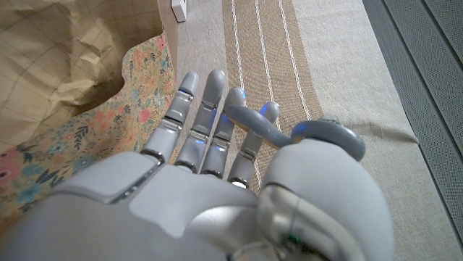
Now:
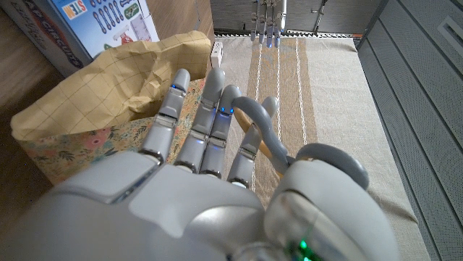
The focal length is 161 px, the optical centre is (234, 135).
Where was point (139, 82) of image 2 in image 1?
[61, 60]
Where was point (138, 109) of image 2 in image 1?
[78, 100]
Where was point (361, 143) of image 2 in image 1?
[358, 74]
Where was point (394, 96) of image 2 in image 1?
[386, 11]
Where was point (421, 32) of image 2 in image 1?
out of view
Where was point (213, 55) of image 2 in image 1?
[175, 4]
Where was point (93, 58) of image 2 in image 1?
out of view
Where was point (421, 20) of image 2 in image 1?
out of view
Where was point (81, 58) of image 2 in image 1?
out of view
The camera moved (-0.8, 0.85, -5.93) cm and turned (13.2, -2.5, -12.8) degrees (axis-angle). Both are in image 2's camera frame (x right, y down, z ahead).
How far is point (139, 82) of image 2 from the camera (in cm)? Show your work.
Same point in image 1: (61, 60)
Lens distortion: small, but non-square pixels can throw off triangulation
Depth ~ 25.3 cm
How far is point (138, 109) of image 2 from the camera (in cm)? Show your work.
Same point in image 1: (78, 100)
Lens distortion: small
Corrected for the turn = (78, 100) rotated by (-13.2, 2.5, 12.8) degrees = (104, 108)
Parallax in x = 104 - 138 = -34 px
Pixels from centre = 104 - 234 = -130 px
Depth = (focal length * move right - pixels from centre * move ahead) / parallax = (161 * (-0.8) - (-130) * (-5.93)) / (-34) = (-128.8 - 770.9) / (-34) = -899.7 / (-34) = 26.5 cm
